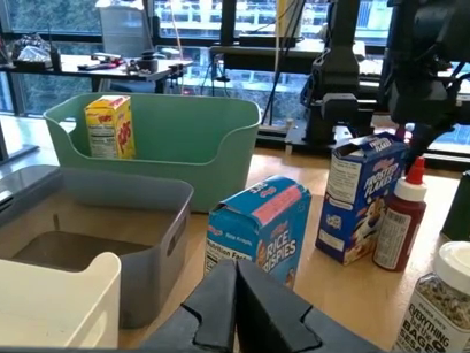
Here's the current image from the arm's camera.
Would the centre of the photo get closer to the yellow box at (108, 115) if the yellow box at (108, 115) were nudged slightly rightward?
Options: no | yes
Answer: yes
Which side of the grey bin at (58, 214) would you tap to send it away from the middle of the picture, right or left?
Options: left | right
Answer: right
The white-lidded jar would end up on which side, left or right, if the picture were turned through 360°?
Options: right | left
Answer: right
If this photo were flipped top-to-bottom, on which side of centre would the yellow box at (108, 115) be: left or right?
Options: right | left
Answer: left
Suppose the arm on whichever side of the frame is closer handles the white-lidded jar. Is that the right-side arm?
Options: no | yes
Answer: yes
